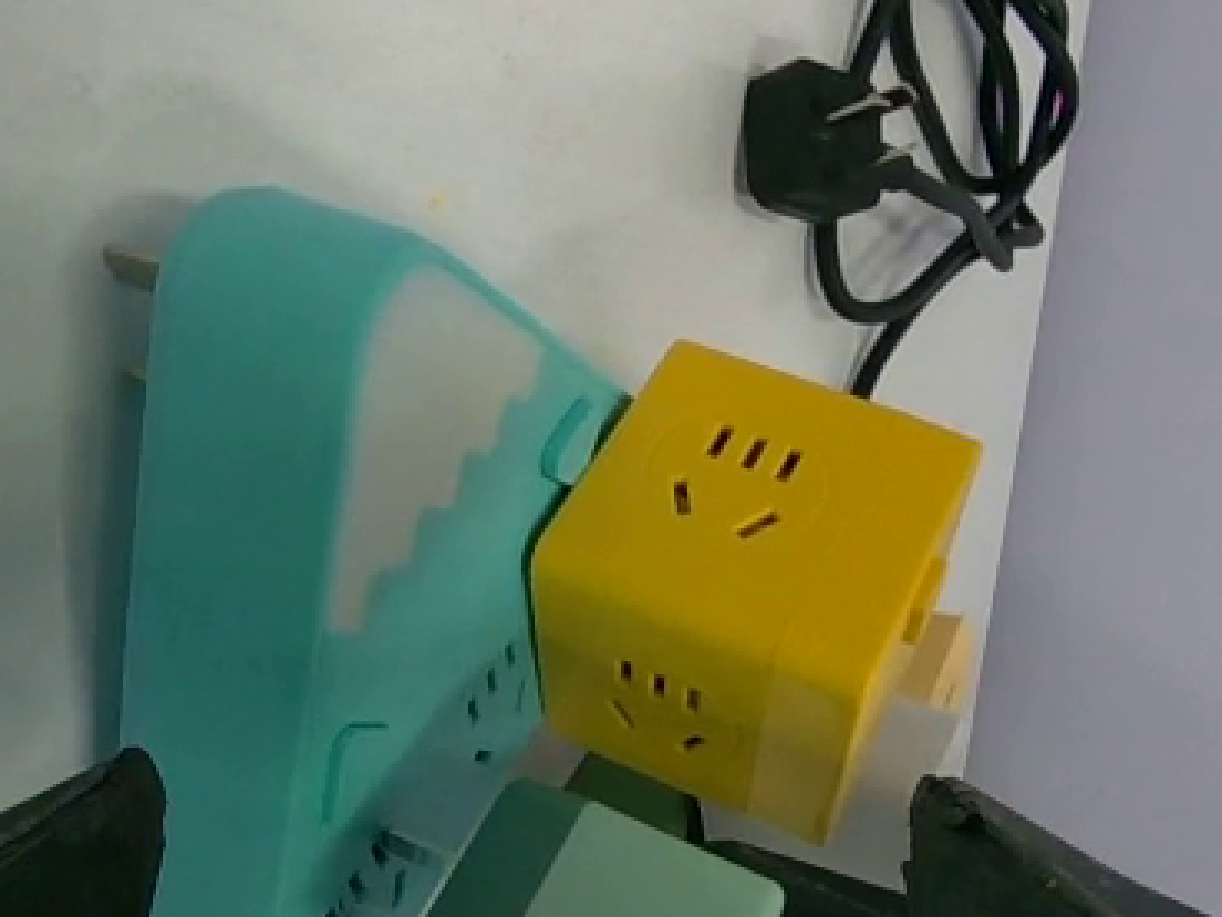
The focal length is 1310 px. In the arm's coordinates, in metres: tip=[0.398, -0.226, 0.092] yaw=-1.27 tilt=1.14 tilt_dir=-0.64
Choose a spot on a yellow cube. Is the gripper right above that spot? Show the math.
Yellow cube: at (738, 566)
Going straight down, the gripper lands at: (251, 723)
Error right in the picture ≈ 0.073 m
Error up in the picture ≈ 0.010 m
Picture right, in the arm's axes = (cos(yaw), sin(yaw)) = (cos(-1.27), sin(-1.27)) = (0.296, -0.955)
Picture up, in the arm's axes = (-sin(yaw), cos(yaw)) = (0.955, 0.296)
Move = error right · picture right + error up · picture up = 0.073 · (0.296, -0.955) + 0.010 · (0.955, 0.296) = (0.031, -0.067) m
Goal = tip + move = (0.398, -0.226) + (0.031, -0.067) = (0.429, -0.293) m
Length of the move = √(0.031² + (-0.067)²) = 0.074 m
Lined up (within 0.02 m)? 0.074 ≥ 0.02, so no
